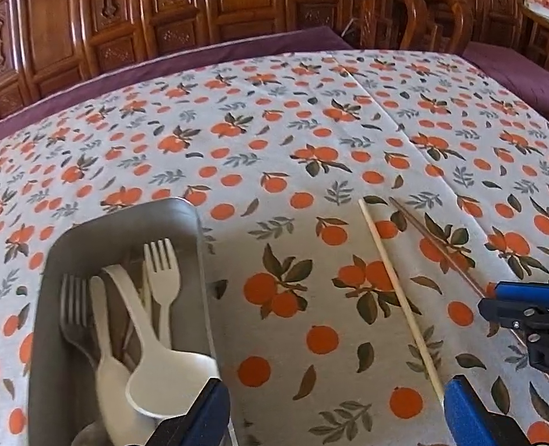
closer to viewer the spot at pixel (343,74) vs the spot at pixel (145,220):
spot at pixel (145,220)
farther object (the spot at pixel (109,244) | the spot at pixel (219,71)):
spot at pixel (219,71)
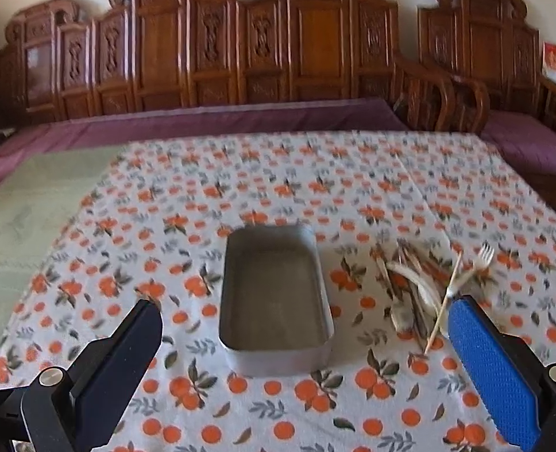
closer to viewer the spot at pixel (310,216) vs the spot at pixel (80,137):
spot at pixel (310,216)
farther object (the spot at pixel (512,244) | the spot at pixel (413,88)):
spot at pixel (413,88)
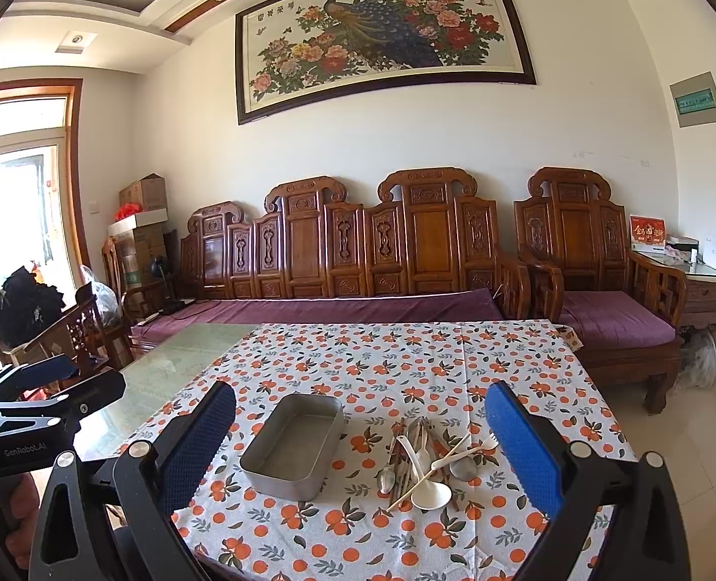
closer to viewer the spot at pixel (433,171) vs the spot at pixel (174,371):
spot at pixel (174,371)
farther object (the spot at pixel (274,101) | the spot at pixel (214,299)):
spot at pixel (214,299)
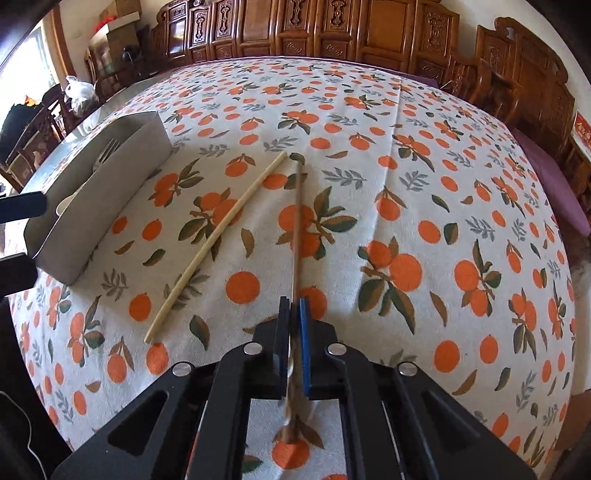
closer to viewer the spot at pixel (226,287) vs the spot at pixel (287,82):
spot at pixel (226,287)
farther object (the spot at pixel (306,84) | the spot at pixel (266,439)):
spot at pixel (306,84)
